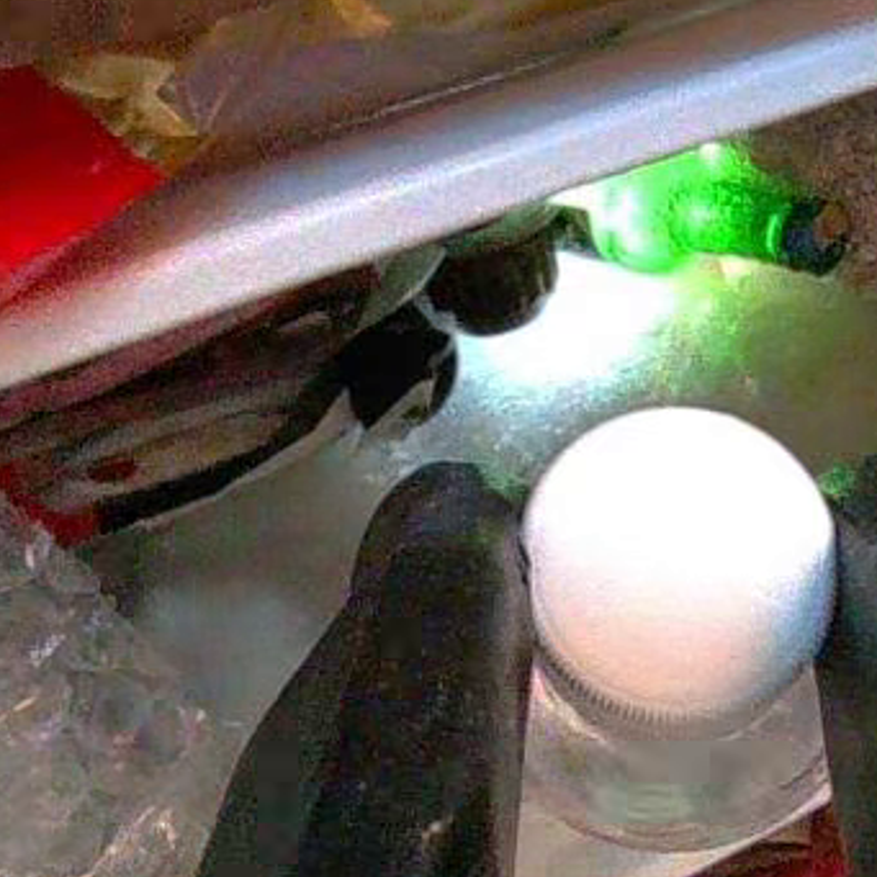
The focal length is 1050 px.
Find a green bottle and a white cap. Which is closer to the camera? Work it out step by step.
Green bottle: pixel (703, 201), depth ~ 47.0 cm
White cap: pixel (680, 543), depth ~ 9.3 cm
Compare the depths: 9.3 < 47.0
Answer: white cap
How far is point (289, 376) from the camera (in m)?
0.397
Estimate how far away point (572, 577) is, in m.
0.093
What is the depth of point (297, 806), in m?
0.061
